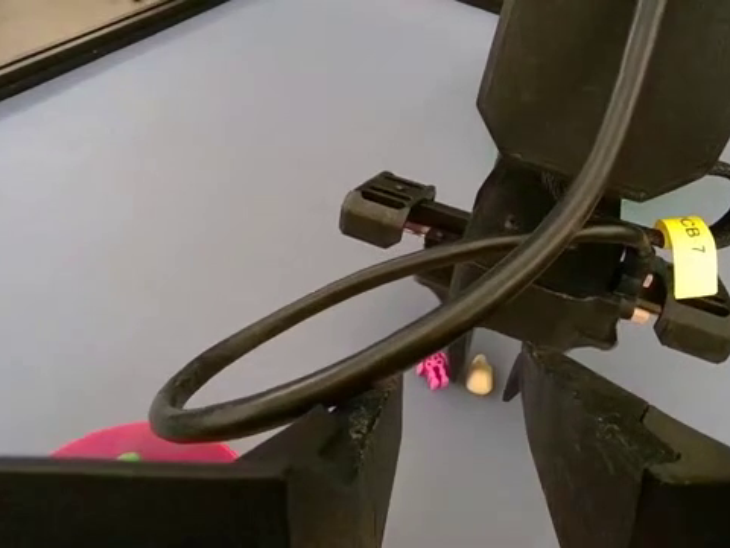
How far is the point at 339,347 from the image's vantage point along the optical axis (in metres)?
0.30

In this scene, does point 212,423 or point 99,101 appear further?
point 99,101

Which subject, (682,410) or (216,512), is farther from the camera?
(682,410)

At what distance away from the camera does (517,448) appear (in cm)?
26.0

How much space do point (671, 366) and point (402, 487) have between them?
185 millimetres

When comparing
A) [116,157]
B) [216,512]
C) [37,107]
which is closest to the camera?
[216,512]

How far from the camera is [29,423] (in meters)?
0.27

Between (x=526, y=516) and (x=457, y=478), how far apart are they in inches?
1.52

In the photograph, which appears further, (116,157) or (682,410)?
(116,157)

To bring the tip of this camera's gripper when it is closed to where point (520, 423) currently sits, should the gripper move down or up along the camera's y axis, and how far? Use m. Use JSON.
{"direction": "down", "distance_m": 0.064}

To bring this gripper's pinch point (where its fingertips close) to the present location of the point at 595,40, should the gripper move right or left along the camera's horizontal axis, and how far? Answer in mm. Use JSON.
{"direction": "right", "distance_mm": 36}

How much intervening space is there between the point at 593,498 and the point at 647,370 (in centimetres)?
26.3

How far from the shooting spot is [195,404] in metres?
0.28

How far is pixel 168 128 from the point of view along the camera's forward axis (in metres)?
0.43

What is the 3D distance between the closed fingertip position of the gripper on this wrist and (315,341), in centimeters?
19.9

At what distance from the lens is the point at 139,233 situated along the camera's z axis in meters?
0.35

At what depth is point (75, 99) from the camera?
451mm

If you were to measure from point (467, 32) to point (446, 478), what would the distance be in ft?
1.60

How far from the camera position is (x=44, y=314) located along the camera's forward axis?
0.31 m

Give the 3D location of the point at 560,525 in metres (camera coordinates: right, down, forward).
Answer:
(0.033, 0.043, 0.081)

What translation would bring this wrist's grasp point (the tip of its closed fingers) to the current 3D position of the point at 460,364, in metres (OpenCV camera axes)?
(0.035, 0.031, 0.166)

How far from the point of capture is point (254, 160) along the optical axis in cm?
40.4

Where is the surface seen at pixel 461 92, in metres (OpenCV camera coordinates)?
(0.095, -0.177, 0.475)

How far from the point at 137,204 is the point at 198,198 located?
0.04 meters

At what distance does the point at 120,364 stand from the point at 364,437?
26.7 cm

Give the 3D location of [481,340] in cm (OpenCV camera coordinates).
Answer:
(7.3, 4.1, 30.2)

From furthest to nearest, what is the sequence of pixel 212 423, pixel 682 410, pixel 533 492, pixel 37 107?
1. pixel 37 107
2. pixel 682 410
3. pixel 533 492
4. pixel 212 423
